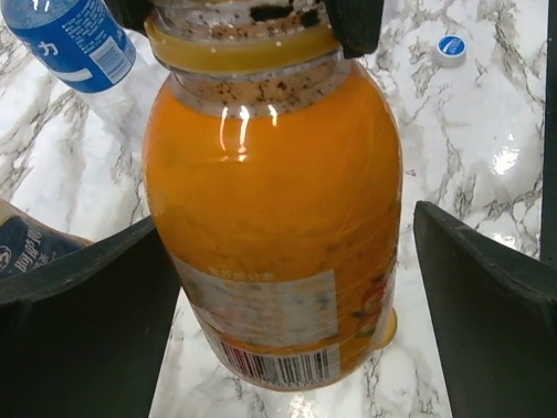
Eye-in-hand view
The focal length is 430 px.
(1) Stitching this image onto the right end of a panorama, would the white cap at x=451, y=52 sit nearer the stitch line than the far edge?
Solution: no
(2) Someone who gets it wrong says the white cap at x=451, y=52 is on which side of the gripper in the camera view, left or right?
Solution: left
